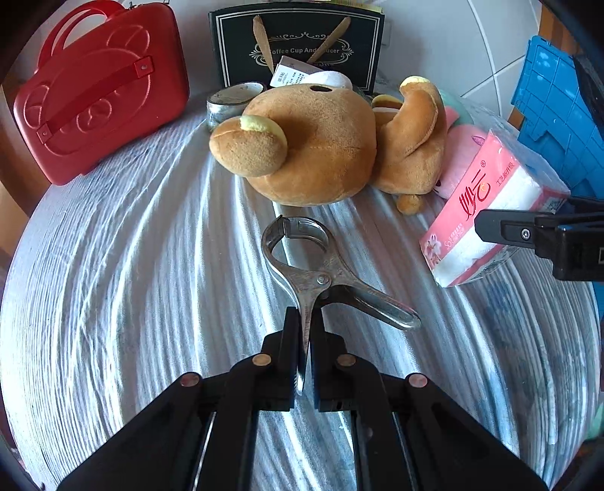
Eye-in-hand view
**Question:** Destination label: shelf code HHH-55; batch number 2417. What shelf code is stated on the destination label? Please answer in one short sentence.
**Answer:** The stated shelf code is HHH-55.

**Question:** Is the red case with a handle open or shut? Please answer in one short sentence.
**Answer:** The red case is shut.

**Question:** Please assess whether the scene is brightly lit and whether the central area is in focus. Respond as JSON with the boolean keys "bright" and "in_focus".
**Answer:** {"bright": true, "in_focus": true}

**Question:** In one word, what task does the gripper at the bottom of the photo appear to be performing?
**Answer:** Grasping

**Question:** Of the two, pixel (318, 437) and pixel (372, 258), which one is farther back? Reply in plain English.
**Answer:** Pixel (372, 258) is more distant.

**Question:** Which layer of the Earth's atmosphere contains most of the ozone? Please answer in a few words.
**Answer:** The stratosphere

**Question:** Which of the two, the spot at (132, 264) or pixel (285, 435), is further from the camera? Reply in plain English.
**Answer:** The farther one is the spot at (132, 264).

